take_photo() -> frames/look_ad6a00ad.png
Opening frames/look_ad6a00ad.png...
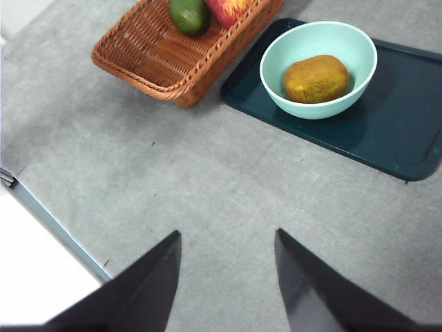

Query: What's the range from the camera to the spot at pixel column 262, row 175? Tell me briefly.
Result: Around 35.4 cm.
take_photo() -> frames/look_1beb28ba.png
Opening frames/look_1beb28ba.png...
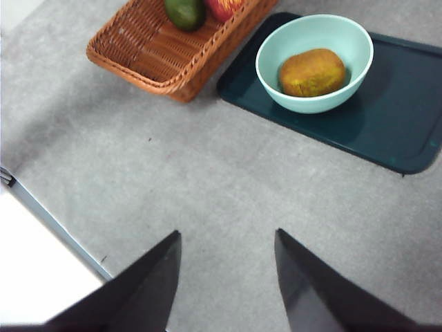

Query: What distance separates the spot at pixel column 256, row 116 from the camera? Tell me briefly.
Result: About 38.9 cm.
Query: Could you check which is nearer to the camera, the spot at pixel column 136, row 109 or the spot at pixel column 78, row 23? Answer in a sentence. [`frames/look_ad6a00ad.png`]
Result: The spot at pixel column 136, row 109 sits closer.
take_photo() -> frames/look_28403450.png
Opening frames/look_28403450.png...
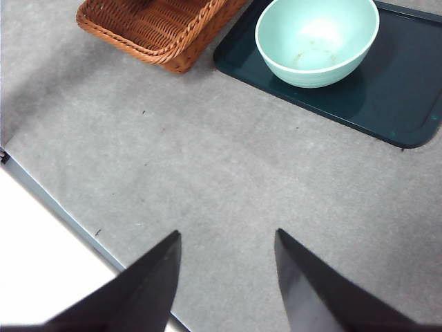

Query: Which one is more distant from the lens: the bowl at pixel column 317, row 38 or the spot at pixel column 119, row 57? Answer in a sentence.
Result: The spot at pixel column 119, row 57 is the farther one.
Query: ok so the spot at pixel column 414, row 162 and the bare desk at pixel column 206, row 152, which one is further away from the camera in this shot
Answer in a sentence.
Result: The bare desk at pixel column 206, row 152 is further away.
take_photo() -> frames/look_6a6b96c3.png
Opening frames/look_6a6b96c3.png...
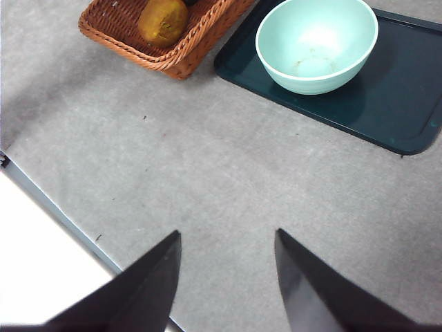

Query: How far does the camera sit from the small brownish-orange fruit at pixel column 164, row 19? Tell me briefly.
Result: Somewhere near 40.6 cm.
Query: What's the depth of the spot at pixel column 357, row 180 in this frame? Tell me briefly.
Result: 30.6 cm or so.
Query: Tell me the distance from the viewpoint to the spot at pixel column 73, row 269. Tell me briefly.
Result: Maybe 34.3 cm.
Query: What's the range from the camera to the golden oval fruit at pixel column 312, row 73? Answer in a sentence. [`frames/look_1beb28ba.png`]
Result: The golden oval fruit at pixel column 312, row 73 sits about 33.6 cm away.
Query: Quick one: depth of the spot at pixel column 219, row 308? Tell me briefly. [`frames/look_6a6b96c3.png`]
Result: Estimated at 29.0 cm.
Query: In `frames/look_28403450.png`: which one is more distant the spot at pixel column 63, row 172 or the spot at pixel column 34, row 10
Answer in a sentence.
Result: The spot at pixel column 34, row 10 is further away.
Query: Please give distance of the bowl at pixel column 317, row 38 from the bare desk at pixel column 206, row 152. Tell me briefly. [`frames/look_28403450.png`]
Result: Roughly 18.9 cm in a straight line.
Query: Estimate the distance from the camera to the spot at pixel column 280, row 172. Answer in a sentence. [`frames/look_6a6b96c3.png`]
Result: It's roughly 32.9 cm from the lens.
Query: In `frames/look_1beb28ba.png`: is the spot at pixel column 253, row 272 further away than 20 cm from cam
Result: yes
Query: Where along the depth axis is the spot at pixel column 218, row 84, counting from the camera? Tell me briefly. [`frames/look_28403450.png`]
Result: 39.3 cm, roughly.
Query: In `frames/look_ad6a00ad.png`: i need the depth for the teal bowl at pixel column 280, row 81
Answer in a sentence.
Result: The teal bowl at pixel column 280, row 81 sits about 37.3 cm away.
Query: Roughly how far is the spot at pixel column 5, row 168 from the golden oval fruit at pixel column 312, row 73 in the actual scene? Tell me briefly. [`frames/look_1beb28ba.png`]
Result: Straight line: 45.8 cm.
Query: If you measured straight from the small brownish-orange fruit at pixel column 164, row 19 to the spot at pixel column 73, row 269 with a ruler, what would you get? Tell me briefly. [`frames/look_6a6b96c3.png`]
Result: Straight line: 32.1 cm.
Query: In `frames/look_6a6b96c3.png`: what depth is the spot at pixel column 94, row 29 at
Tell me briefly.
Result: 41.4 cm from the camera.
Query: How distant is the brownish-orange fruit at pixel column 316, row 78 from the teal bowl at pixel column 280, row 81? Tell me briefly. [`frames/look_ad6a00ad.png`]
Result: Around 4.9 cm, point to point.
